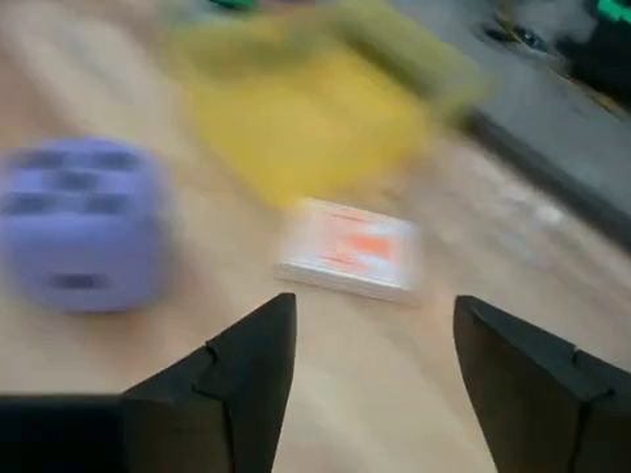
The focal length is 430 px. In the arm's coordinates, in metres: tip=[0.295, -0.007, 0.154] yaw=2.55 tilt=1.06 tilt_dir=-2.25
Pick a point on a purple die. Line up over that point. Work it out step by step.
Purple die: pixel (75, 231)
Spot straight below the gripper: (306, 462)
Gap right in the picture ~ -0.130 m
Gap up in the picture ~ 0.082 m
Picture right, in the arm's axes = (cos(yaw), sin(yaw)) = (cos(2.55), sin(2.55)) = (-0.830, 0.558)
Picture up, in the arm's axes = (-sin(yaw), cos(yaw)) = (-0.558, -0.830)
Move = gap right * picture right + gap up * picture up = -0.130 * (-0.830, 0.558) + 0.082 * (-0.558, -0.830) = (0.062, -0.141) m
New position = tip + move = (0.295, -0.007) + (0.062, -0.141) = (0.357, -0.148) m
Length of the move = sqrt(0.062**2 + (-0.141)**2) = 0.154 m
Lined up already (within 0.02 m)? 0.154 >= 0.02, so no
